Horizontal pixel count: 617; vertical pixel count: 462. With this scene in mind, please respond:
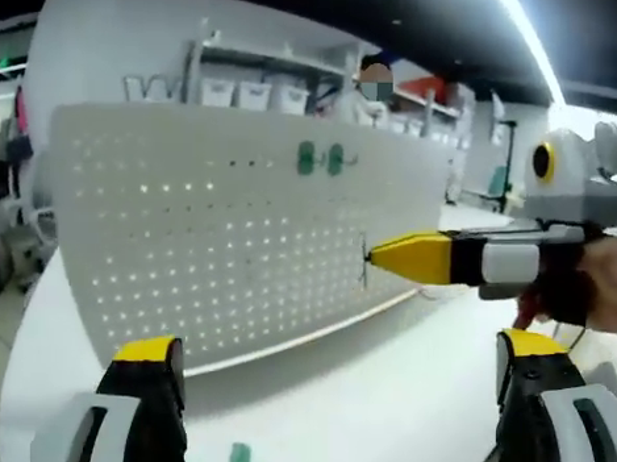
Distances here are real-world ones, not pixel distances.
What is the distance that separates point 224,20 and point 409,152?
9.263ft

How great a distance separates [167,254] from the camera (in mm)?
301

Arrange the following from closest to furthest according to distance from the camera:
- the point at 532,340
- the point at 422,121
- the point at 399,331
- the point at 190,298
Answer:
the point at 532,340 → the point at 190,298 → the point at 399,331 → the point at 422,121

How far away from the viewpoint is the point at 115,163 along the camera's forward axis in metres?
0.235

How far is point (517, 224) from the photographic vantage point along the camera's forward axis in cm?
16.0

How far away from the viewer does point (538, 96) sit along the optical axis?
3.382 metres

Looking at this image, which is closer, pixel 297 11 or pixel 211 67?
pixel 211 67

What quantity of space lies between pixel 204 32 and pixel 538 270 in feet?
7.731

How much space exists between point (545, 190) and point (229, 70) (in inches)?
113.17

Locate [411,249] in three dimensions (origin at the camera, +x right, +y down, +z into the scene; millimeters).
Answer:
(56, 11, 147)

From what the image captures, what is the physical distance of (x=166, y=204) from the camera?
28.4 centimetres

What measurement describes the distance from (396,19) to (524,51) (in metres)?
1.868

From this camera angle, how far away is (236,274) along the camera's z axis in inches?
14.30

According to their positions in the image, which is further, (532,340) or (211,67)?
(211,67)

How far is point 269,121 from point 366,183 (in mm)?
198

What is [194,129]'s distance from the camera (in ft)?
0.895

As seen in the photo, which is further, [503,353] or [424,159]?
[424,159]

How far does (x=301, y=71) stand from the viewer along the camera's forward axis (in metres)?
2.653

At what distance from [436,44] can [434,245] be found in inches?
157.46

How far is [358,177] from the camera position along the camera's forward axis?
1.413 feet

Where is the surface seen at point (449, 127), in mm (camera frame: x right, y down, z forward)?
(2407, -1771, 4134)

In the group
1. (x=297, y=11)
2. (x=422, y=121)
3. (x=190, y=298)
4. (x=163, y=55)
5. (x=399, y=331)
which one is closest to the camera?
(x=190, y=298)

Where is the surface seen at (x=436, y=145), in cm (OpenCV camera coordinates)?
(27.1, -18.1, 53.3)
